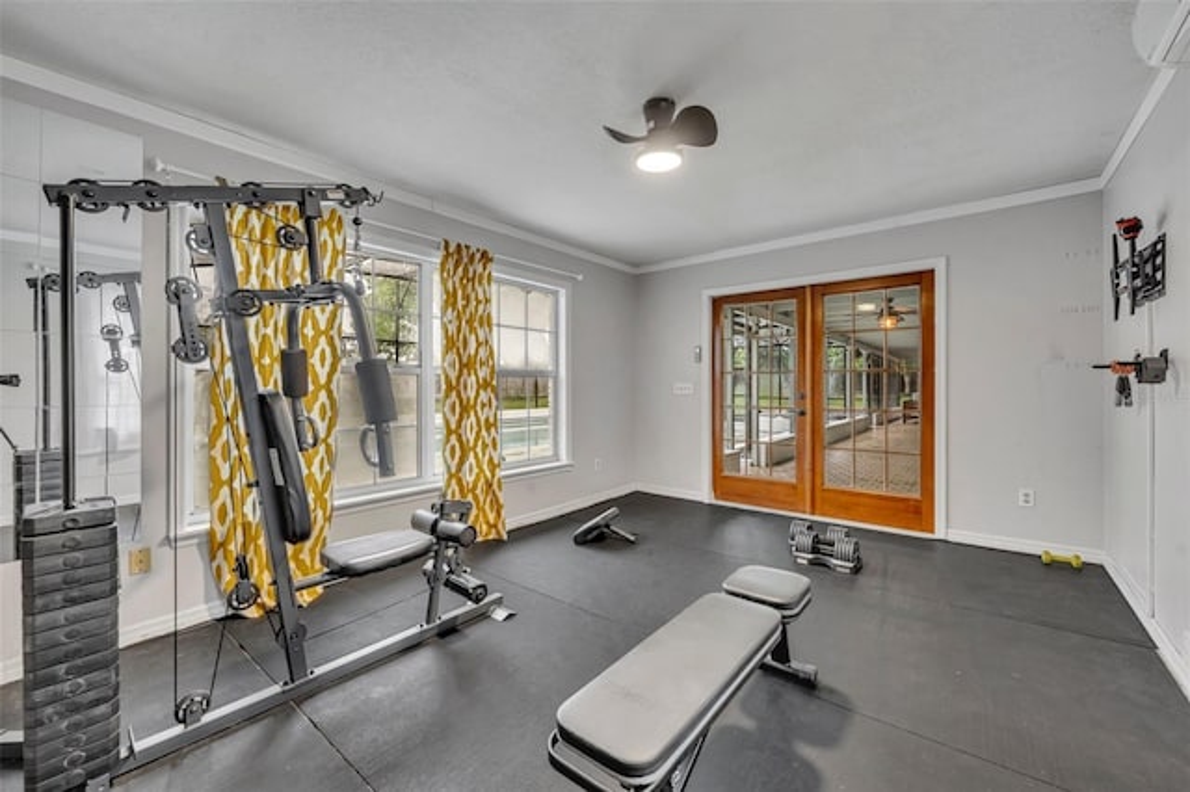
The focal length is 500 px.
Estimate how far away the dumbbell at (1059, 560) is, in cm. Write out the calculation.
Edges: (1039, 556), (1084, 562)
True size ≈ 29.3 cm
Size in pixels = √((1084 - 1039)² + (562 - 556)²) = 45 px
Distance from the camera = focal length × true size / size in pixels = 500 × 29.3 / 45 = 325.6 cm
